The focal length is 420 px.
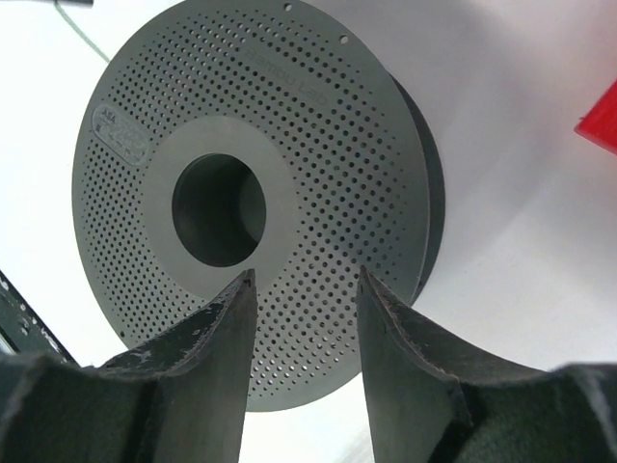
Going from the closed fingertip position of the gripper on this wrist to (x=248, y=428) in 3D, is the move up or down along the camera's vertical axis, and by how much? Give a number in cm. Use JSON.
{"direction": "down", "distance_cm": 11.9}

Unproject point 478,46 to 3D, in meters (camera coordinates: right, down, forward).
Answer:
(0.085, -0.092, 0.205)

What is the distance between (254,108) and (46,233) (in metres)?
0.264

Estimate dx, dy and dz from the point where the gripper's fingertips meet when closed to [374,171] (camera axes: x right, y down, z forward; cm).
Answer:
(2.7, -4.1, 1.6)

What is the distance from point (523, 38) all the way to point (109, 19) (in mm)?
275

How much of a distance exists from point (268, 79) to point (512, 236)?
0.141 meters

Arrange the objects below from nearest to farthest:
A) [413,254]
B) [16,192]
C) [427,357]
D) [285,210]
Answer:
[427,357]
[413,254]
[285,210]
[16,192]

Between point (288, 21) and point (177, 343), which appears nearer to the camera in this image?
point (177, 343)

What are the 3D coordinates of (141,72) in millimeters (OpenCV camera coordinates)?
(-84, -80, 208)

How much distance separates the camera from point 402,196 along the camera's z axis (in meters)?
0.162

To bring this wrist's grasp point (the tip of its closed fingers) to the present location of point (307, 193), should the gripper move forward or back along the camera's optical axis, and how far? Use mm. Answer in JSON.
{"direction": "forward", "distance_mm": 29}

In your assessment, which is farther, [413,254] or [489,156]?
[489,156]

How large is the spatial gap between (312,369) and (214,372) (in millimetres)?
115

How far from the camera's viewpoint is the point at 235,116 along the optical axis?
18.9 centimetres

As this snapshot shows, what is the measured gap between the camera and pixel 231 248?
210 millimetres

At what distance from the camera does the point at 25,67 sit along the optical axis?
1.117 feet

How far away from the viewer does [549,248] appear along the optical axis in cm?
20.2

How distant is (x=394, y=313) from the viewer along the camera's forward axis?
10.1 centimetres

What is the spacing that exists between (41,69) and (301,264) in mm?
297

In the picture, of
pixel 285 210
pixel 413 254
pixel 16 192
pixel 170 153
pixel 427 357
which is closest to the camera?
pixel 427 357

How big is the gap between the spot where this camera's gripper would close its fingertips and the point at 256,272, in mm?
50

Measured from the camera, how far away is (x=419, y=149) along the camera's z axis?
0.158m

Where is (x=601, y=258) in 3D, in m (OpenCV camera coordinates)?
(0.138, 0.013, 0.193)

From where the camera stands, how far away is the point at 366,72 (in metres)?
0.163

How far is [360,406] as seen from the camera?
0.823 ft

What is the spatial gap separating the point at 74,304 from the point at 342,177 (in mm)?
285

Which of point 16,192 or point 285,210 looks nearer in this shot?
point 285,210
